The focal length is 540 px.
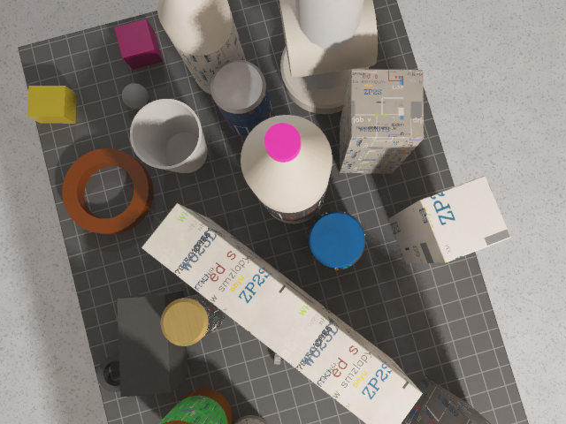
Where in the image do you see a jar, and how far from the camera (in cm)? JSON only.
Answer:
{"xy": [335, 240], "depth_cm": 64.0}

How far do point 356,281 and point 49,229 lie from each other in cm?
98.7

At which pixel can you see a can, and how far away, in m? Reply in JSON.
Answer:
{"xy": [241, 95], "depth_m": 0.641}

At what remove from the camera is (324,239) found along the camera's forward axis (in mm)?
641

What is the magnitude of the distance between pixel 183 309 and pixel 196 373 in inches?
6.48

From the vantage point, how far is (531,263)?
1.359 meters

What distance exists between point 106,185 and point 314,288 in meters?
0.321

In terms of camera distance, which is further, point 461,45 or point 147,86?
point 461,45

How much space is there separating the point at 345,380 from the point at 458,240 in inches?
6.98

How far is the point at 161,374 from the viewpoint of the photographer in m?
0.642

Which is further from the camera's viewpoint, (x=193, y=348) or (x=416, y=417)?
(x=193, y=348)

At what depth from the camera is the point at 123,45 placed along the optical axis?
736 mm

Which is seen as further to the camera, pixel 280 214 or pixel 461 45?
pixel 461 45

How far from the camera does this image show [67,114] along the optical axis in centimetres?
75.0

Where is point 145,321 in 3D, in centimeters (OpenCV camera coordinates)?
(-16.2, 12.9, 64.9)

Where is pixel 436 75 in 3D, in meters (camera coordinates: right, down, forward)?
(0.409, -0.365, 1.420)

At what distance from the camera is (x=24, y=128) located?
4.785 ft

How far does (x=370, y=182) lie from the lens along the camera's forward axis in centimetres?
74.6

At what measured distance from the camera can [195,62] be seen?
0.644m

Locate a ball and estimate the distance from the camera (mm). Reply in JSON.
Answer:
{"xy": [134, 95], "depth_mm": 740}

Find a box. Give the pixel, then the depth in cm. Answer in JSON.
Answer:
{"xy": [283, 317], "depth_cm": 54.1}
